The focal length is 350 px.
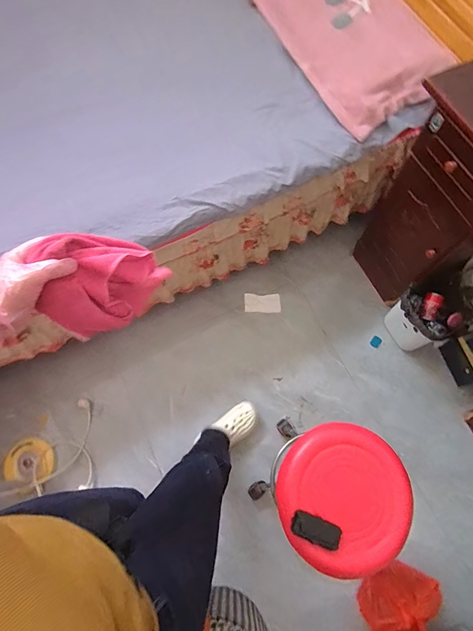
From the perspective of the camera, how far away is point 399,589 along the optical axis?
1.06 m

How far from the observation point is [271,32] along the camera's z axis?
1287 millimetres

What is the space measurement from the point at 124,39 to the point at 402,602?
86.78 inches

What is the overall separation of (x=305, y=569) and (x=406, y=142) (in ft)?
4.81

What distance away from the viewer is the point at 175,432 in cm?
131.9

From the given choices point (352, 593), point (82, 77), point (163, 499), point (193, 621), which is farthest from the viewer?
point (82, 77)

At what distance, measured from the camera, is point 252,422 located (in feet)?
4.09

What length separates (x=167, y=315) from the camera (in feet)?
4.80

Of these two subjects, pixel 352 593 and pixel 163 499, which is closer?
pixel 163 499

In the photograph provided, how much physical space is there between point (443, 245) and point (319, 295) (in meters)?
0.53

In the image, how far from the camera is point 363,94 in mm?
1132

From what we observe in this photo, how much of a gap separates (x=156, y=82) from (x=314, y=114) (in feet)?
2.38

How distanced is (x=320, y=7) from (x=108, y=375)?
1.60 metres

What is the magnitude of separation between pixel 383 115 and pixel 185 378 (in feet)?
3.85

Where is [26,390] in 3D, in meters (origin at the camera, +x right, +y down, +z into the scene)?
(-0.792, 0.289, 1.376)

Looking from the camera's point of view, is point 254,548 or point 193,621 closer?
point 193,621

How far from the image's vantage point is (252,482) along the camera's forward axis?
1.22m

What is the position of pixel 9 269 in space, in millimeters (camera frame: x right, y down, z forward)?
(-261, -52, 421)

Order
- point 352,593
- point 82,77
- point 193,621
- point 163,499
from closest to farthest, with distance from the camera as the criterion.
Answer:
point 193,621 < point 163,499 < point 352,593 < point 82,77

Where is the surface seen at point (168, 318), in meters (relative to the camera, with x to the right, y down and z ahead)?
(-0.276, 0.016, 1.461)

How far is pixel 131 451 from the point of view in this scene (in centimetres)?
130.0

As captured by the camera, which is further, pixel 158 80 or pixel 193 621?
pixel 158 80

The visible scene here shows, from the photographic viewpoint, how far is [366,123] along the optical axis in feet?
3.69
